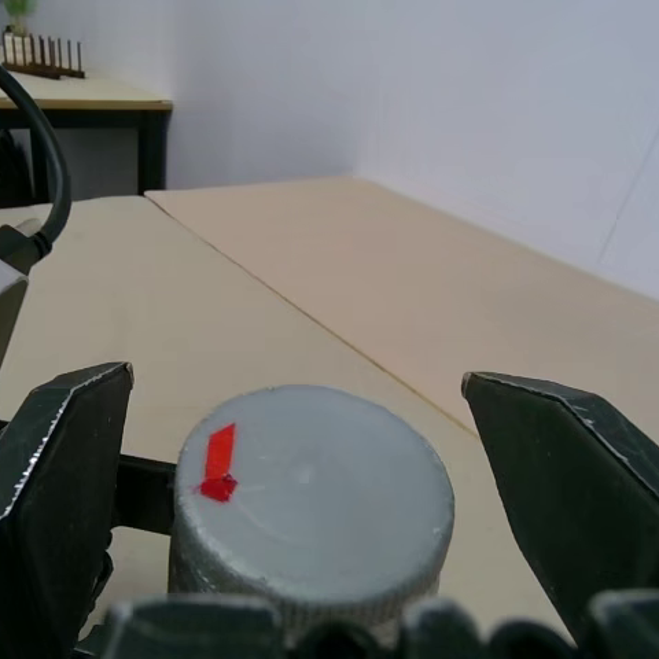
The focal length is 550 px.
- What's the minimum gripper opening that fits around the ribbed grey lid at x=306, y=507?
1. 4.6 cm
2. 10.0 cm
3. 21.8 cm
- 1. 4.6 cm
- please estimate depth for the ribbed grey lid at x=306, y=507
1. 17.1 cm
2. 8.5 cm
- 2. 8.5 cm
